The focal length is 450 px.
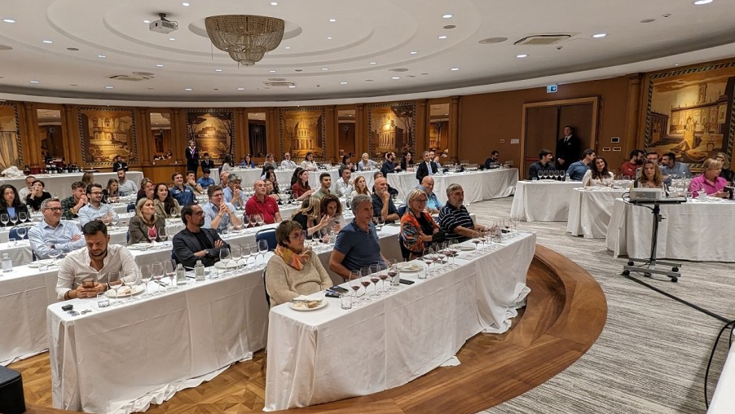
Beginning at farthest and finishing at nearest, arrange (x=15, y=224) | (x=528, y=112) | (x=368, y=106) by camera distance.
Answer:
(x=368, y=106) > (x=528, y=112) > (x=15, y=224)

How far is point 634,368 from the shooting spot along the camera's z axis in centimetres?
318

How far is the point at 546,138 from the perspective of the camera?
49.0 ft

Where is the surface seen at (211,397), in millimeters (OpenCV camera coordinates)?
(-1261, 1532, 3535)

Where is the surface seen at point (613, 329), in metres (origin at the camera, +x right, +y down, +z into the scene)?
(2.06, 1.03, 3.91)

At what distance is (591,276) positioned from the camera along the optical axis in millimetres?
5571

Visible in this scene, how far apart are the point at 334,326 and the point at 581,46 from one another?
919cm

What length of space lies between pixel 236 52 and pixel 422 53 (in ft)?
14.6

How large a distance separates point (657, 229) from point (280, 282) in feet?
16.9

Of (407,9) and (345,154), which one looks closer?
(407,9)

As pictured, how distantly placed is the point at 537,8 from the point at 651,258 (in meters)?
3.85

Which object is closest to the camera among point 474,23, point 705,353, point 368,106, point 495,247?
point 705,353

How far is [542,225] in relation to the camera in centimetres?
945

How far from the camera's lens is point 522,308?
5374mm

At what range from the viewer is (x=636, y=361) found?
3294 millimetres

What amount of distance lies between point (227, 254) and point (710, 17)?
8492 mm

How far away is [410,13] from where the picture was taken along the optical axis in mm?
6938

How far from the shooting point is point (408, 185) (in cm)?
1308

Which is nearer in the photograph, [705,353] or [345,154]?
[705,353]

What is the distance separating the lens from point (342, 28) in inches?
316

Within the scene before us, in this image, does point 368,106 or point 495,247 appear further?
point 368,106

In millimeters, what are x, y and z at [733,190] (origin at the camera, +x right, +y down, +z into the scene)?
(5270, -240, 6824)

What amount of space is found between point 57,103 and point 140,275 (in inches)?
623
